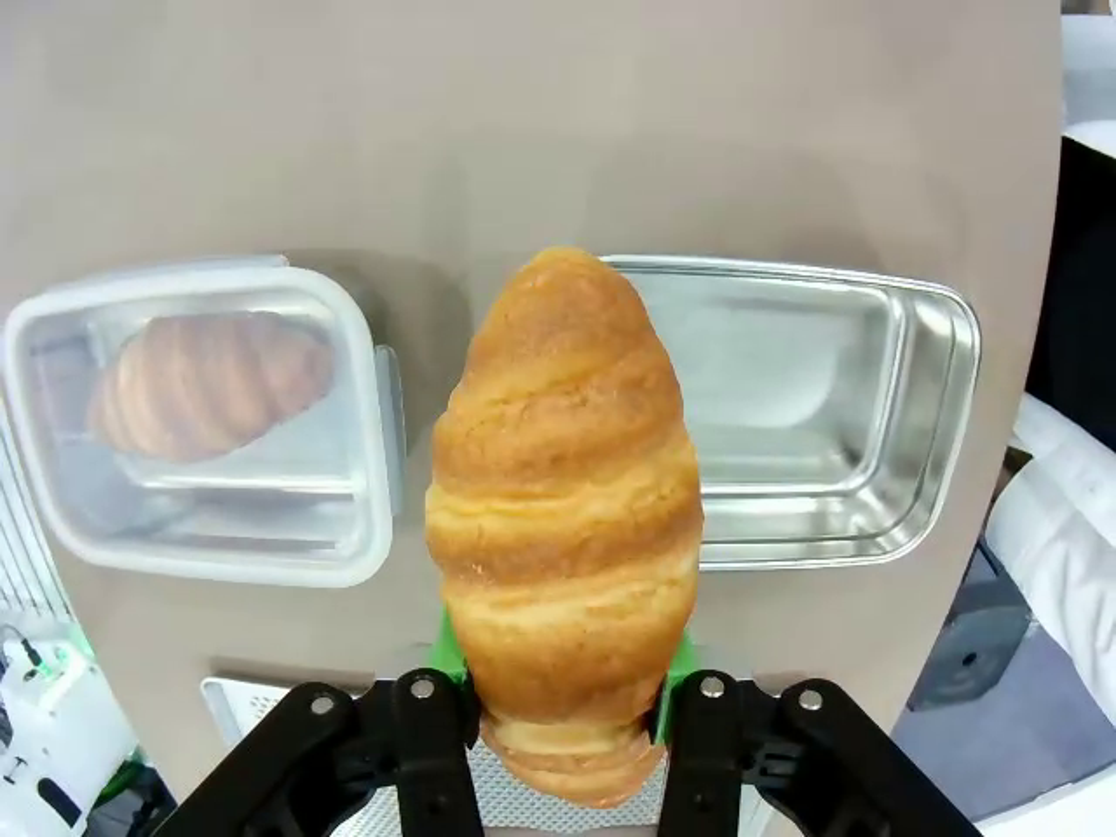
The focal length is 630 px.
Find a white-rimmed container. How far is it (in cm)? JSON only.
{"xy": [292, 506], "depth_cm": 28.5}
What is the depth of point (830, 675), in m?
0.361
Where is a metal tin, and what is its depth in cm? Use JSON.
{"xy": [827, 379], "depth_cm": 27.9}
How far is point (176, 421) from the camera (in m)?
0.242
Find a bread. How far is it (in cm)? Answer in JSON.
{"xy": [564, 497], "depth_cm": 10.3}
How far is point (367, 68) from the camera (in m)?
0.226
